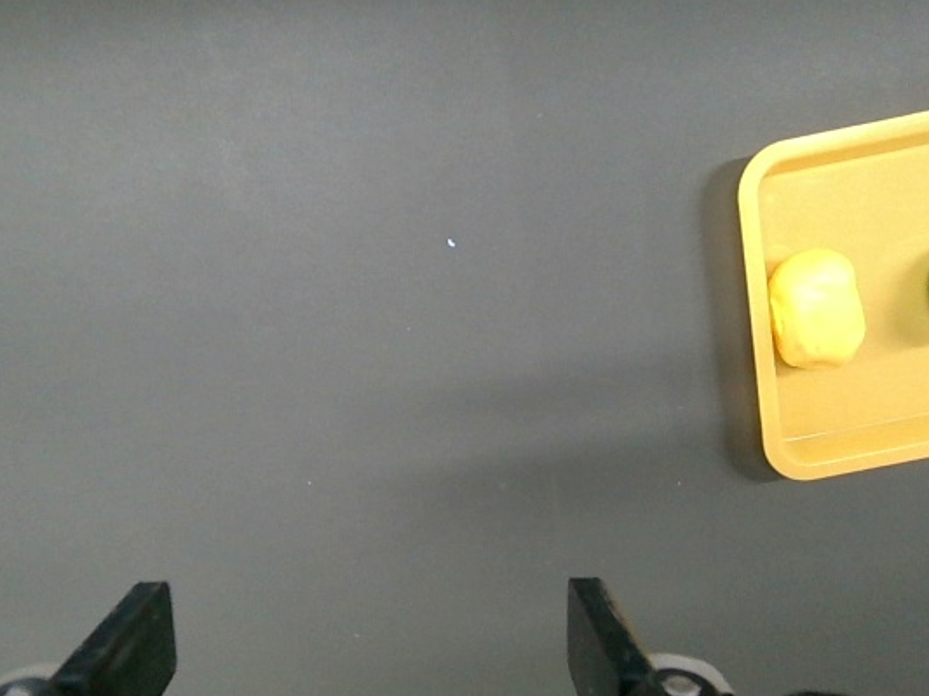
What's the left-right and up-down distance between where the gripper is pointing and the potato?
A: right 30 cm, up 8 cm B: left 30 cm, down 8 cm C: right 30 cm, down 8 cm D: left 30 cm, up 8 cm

A

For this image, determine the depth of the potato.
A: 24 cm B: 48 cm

B

